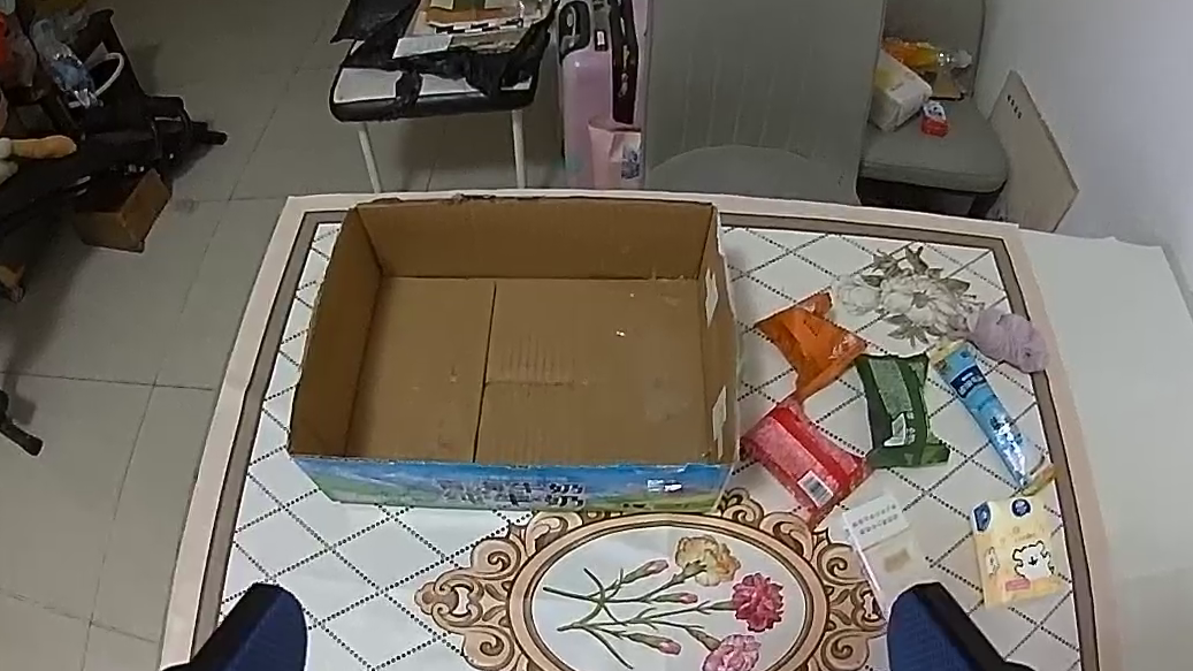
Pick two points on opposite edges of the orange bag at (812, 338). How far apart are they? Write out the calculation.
True size ≈ 7.7 cm
Edge pixels: (793, 305), (836, 379)
Apparent size = √((836 - 793)² + (379 - 305)²) = 86 px
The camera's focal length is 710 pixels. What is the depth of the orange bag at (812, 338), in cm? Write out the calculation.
Distance = focal length × true size / apparent size = 710 × 7.7 / 86 = 63.6 cm
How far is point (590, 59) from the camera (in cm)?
113.2
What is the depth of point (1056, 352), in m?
0.606
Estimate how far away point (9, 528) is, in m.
1.202
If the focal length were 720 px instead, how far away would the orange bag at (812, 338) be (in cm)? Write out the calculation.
Distance = focal length × true size / apparent size = 720 × 7.7 / 86 = 64.5 cm
